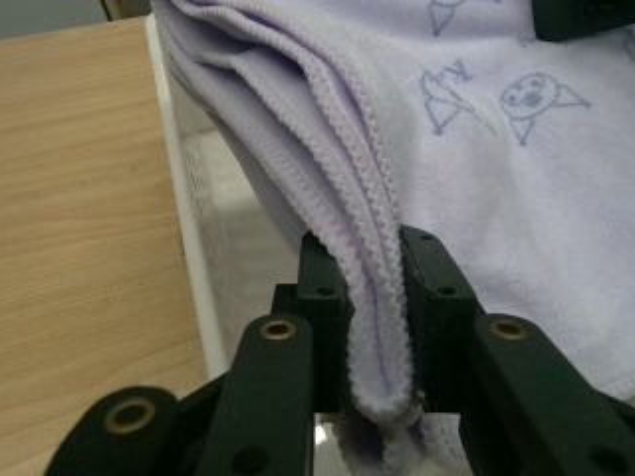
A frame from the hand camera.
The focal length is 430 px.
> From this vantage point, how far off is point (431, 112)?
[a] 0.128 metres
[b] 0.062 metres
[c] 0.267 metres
[a]
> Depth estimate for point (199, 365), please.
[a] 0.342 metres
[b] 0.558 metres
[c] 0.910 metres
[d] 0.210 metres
[d]
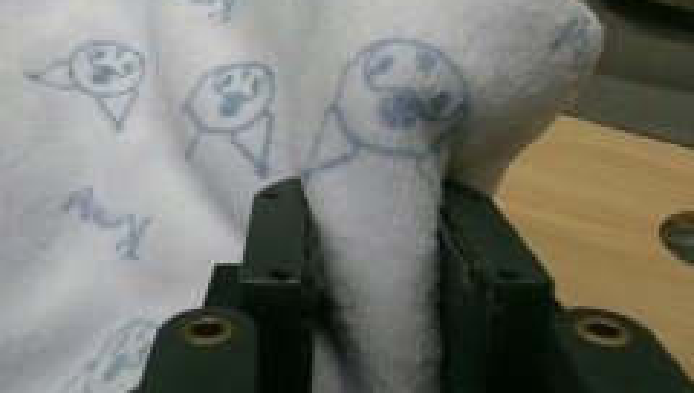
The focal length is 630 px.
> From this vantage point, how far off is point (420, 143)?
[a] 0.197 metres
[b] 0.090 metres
[b]
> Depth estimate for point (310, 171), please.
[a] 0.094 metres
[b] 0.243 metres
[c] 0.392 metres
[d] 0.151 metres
[a]
